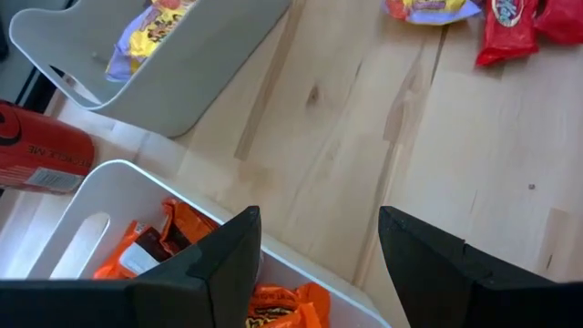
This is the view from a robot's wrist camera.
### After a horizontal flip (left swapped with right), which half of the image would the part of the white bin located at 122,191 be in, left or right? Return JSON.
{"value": "right"}

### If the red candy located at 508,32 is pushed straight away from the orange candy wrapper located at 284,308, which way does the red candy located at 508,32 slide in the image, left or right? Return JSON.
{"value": "right"}

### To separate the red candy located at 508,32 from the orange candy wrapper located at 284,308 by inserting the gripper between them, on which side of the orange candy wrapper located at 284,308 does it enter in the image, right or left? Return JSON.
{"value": "right"}

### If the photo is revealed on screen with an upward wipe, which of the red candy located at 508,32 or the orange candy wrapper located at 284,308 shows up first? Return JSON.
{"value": "the orange candy wrapper"}

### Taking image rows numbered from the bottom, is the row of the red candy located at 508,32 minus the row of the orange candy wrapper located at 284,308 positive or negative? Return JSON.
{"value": "positive"}

